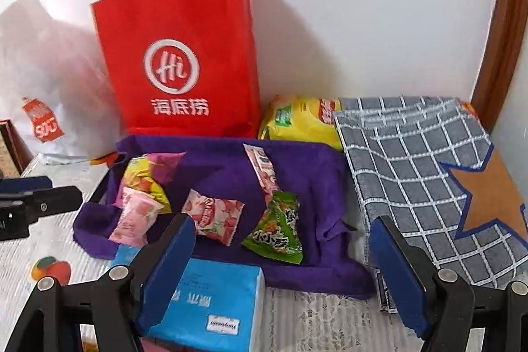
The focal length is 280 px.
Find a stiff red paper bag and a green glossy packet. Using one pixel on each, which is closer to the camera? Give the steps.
Stiff red paper bag: pixel (178, 42), depth ≈ 32.8 cm
Green glossy packet: pixel (272, 239), depth ≈ 28.6 cm
Comparison: 28.6 < 32.8
Answer: green glossy packet
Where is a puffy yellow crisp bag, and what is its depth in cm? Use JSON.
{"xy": [290, 118], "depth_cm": 43.5}
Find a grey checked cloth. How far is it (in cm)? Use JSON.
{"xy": [394, 141], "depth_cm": 40.4}
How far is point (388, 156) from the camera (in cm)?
38.4
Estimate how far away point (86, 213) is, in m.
0.295
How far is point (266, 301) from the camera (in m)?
0.256
